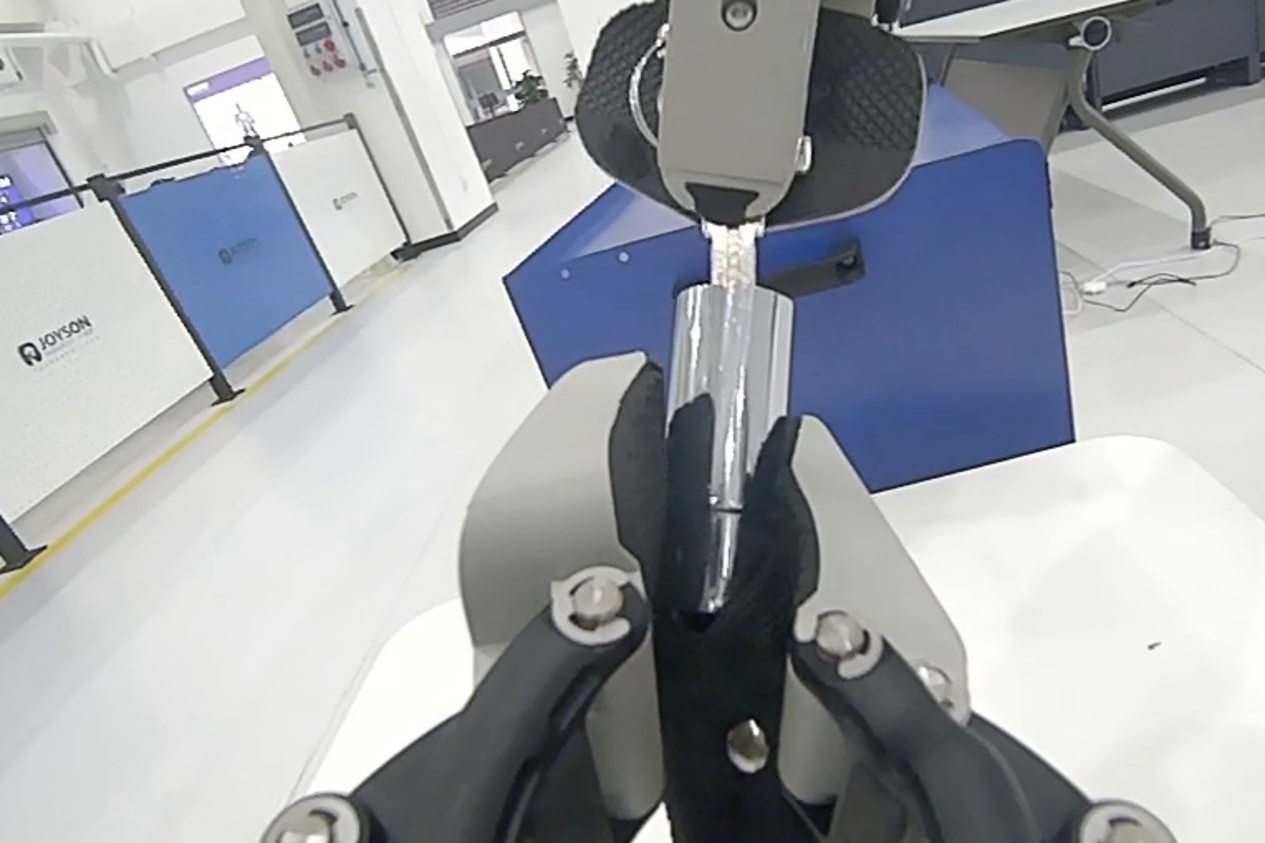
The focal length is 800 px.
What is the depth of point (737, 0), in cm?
11.7
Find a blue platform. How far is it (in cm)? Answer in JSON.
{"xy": [936, 365], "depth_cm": 60.1}
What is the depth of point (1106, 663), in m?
0.40
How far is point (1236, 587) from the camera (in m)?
0.42
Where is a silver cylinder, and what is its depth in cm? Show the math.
Pixel: (729, 358)
Opposite edges: (716, 611), (733, 283)
Apparent size = sqrt((733 - 716)^2 + (611 - 283)^2) = 328 px
Real size ≈ 5.0 cm
Distance from the camera = focal length * real size / apparent size = 800 * 5.0 / 328 = 12.2 cm
